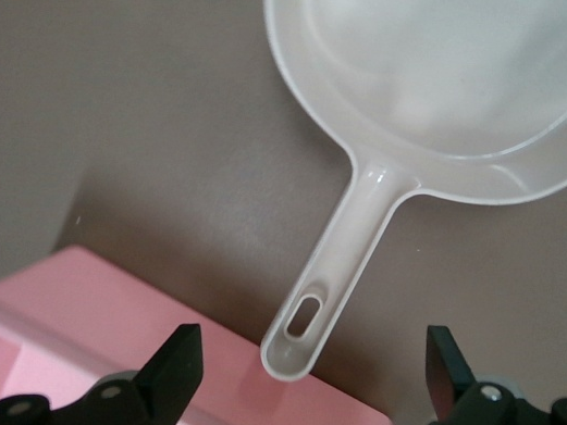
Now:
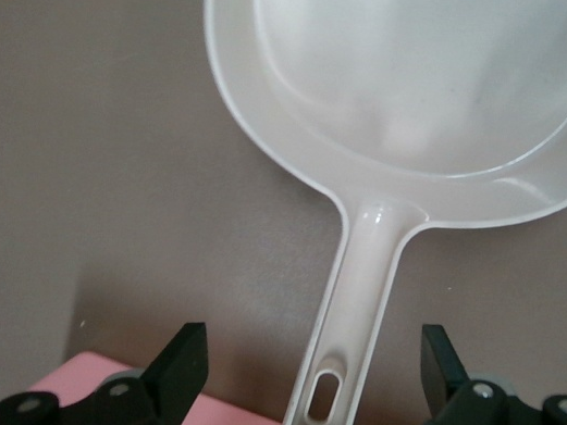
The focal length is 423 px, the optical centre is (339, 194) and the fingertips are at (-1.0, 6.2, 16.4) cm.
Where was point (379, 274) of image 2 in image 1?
[371, 225]
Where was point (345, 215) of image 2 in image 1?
[356, 170]
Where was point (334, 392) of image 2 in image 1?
[313, 315]
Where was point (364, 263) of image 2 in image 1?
[360, 213]
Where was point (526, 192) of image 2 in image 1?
[507, 180]
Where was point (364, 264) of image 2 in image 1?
[360, 214]
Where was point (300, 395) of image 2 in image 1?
[288, 310]
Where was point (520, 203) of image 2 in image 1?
[501, 188]
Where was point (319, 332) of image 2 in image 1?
[314, 262]
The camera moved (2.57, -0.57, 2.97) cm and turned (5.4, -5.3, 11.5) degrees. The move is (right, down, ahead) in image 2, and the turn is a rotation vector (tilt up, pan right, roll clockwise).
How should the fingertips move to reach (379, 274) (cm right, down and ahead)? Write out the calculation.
In image 1: (371, 225)
Lens distortion: small
Corrected for the turn = (371, 225) rotated by (-5.4, 5.3, -11.5) degrees = (421, 255)
Shift in x = 421 - 379 = 42 px
Pixels from centre = 421 - 339 = 82 px
Depth = (focal length * move right - pixels from centre * move ahead) / shift = (423 * 2.57 - 82 * 2.97) / 42 = (1087.11 - 243.54) / 42 = 843.57 / 42 = 20.1 cm
Right of the camera = (x - centre x) * depth / focal length = (379 - 339) * 20.1 / 423 = 1.9 cm
Down from the camera = (y - centre y) * depth / focal length = (274 - 194) * 20.1 / 423 = 3.8 cm
Offset = (right, down, depth) - fingertips = (1.9, 3.8, 20.1) - (-1.0, 6.2, 16.4) = (2.9, -2.4, 3.7) cm
Between the fingers? no
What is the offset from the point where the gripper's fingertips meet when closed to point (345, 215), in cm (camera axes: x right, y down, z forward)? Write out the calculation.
In image 1: (356, 170)
Lens distortion: small
Corrected for the turn = (356, 170) rotated by (-5.4, 5.3, -11.5) degrees = (394, 203)
Shift in x = 394 - 345 = 49 px
Pixels from centre = 394 - 339 = 55 px
Depth = (focal length * move right - pixels from centre * move ahead) / shift = (423 * 2.57 - 55 * 2.97) / 49 = (1087.11 - 163.35) / 49 = 923.76 / 49 = 18.9 cm
Right of the camera = (x - centre x) * depth / focal length = (345 - 339) * 18.9 / 423 = 0.3 cm
Down from the camera = (y - centre y) * depth / focal length = (215 - 194) * 18.9 / 423 = 0.9 cm
Offset = (right, down, depth) - fingertips = (0.3, 0.9, 18.9) - (-1.0, 6.2, 16.4) = (1.3, -5.3, 2.5) cm
Between the fingers? no
